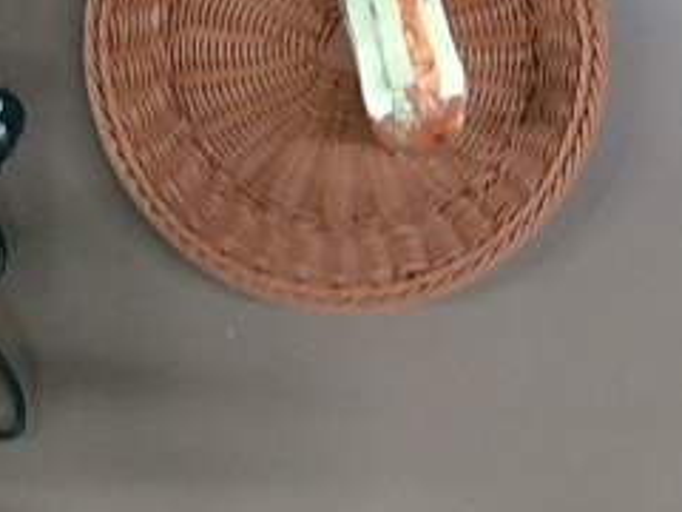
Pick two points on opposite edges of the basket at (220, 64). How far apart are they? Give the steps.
Physical size ~ 29.0 cm
Opposite edges: (86, 48), (606, 48)
Size in the image = 606 - 86 = 520 px
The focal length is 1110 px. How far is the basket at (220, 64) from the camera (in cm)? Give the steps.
Distance = focal length * physical size / size in the image = 1110 * 29.0 / 520 = 61.9 cm
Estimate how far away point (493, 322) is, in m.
0.699
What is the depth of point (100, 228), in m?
0.690
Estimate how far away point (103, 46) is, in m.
0.621
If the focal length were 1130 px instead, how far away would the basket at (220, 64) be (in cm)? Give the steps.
Distance = focal length * physical size / size in the image = 1130 * 29.0 / 520 = 63.0 cm
